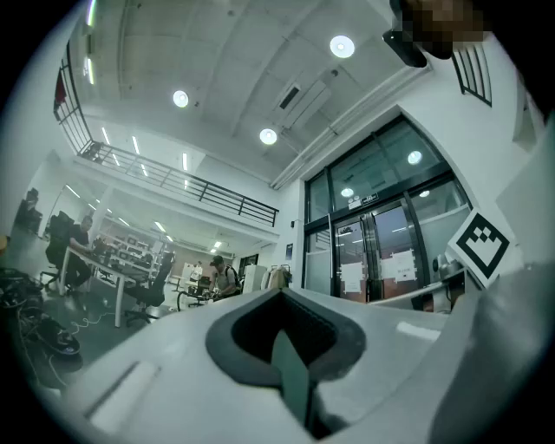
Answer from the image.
Is the spot at pixel 319,179 in excess of 8 metres from the lens?
no
please estimate depth for the spot at pixel 362,234
Roughly is fine.
2.2 metres
Which of the spot at pixel 305,174 and the spot at pixel 386,136 is at the greater distance from the camera?
the spot at pixel 305,174
Please determine whether the spot at pixel 230,211 is closer to the camera than the spot at pixel 193,214.
no
Length of the straight line joining the spot at pixel 386,136 and the spot at pixel 193,214? Roughly is fine.
5.1 metres
I need the actual distance from the spot at pixel 230,211 to the spot at pixel 362,234, not the on-screen one. Roughly is fine.
3.5 metres
depth from camera for the spot at pixel 303,155
Roughly is fine.
3.6 metres
